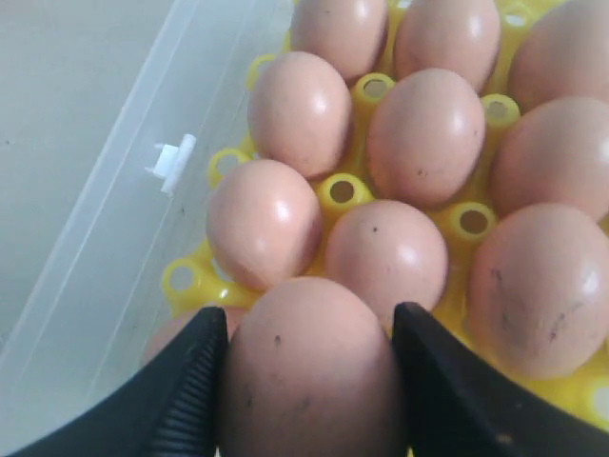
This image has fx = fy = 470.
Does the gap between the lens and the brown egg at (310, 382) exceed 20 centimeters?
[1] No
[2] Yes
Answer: [1] No
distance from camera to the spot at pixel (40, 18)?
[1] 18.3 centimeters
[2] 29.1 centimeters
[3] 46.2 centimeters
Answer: [2] 29.1 centimeters
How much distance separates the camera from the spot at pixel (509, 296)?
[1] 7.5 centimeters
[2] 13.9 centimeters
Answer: [2] 13.9 centimeters
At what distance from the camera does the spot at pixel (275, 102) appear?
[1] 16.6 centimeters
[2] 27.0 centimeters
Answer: [1] 16.6 centimeters
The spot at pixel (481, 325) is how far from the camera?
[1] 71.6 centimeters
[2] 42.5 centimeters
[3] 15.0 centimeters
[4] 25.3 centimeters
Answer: [3] 15.0 centimeters
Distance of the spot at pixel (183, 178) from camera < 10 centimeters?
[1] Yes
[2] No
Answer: [2] No
